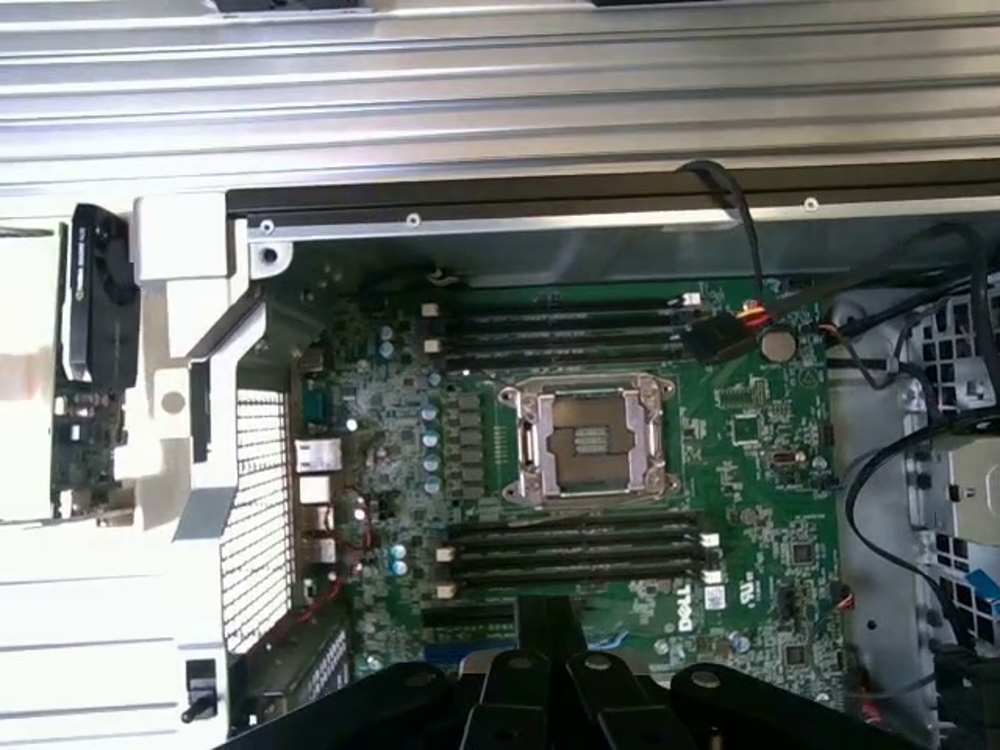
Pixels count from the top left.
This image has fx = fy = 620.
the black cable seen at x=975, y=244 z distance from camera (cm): 24.5
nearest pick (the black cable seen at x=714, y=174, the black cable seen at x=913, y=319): black cable seen at x=714, y=174
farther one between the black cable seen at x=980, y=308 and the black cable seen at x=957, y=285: black cable seen at x=957, y=285
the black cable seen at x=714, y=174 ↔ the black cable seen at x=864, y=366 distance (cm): 23.0
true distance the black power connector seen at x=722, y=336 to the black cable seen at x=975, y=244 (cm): 11.8
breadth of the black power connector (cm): 2.4
